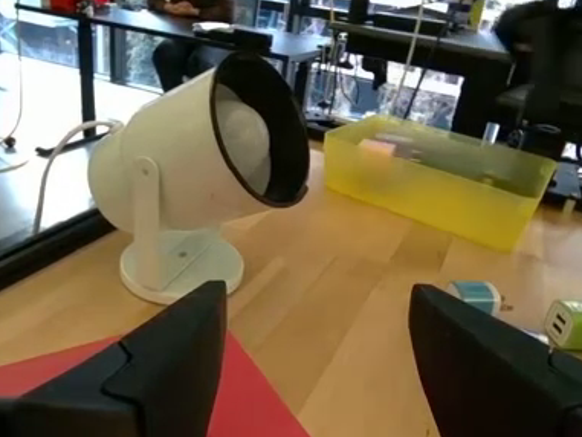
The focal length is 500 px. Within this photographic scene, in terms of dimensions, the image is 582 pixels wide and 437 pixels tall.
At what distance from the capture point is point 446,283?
473mm

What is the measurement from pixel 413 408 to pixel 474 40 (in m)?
1.11

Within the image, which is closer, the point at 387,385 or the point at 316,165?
the point at 387,385

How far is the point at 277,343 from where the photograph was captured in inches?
14.31

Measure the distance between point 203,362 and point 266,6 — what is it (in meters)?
3.16

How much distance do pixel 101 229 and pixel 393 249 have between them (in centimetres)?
29.2

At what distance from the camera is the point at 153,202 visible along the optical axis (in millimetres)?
340

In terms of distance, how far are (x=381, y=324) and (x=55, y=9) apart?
258.4cm

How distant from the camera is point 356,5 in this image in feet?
4.00

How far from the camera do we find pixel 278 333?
0.37 meters

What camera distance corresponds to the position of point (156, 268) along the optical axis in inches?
14.65

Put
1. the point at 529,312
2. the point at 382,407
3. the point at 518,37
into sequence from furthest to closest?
the point at 529,312
the point at 518,37
the point at 382,407

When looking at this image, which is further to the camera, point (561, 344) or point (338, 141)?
point (338, 141)

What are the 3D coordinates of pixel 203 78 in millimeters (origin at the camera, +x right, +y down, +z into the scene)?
(-57, -90, 317)

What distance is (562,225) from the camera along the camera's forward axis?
0.65 metres

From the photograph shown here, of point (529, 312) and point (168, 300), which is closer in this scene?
point (168, 300)

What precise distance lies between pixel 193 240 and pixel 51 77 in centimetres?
427.9

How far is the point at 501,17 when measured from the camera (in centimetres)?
42.3

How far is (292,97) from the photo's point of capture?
379 millimetres

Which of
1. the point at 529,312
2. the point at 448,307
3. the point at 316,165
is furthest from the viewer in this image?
the point at 316,165

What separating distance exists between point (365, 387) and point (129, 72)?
3.67 m

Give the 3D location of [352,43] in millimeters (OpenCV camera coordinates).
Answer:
(151, -436, 1236)

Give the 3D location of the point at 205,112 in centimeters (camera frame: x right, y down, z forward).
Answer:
(-5.3, -6.5, 30.2)
